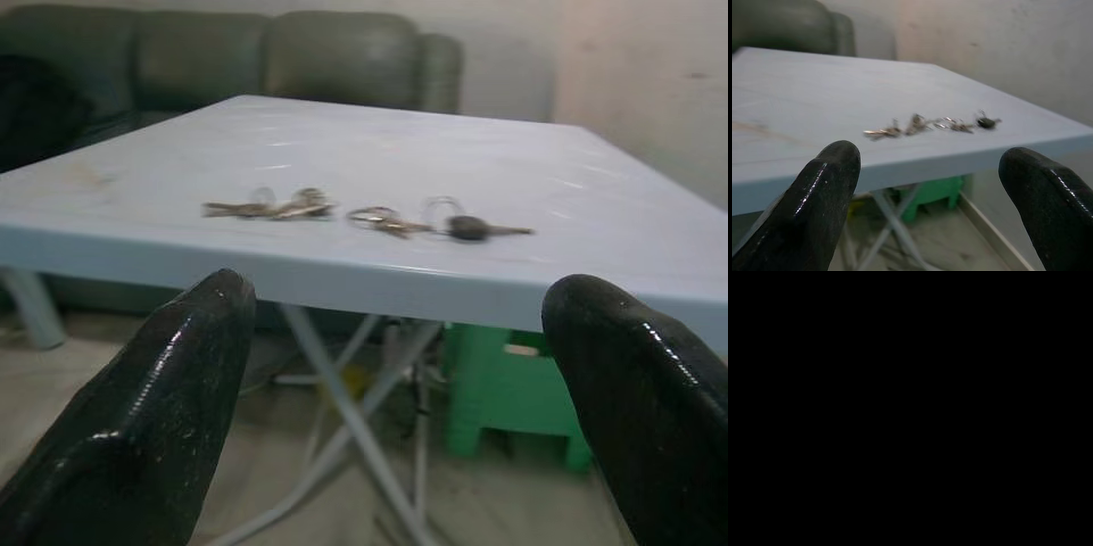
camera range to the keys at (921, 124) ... 404 millimetres
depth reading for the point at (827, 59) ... 860 millimetres
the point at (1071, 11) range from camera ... 798 millimetres
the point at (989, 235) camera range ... 1090 millimetres
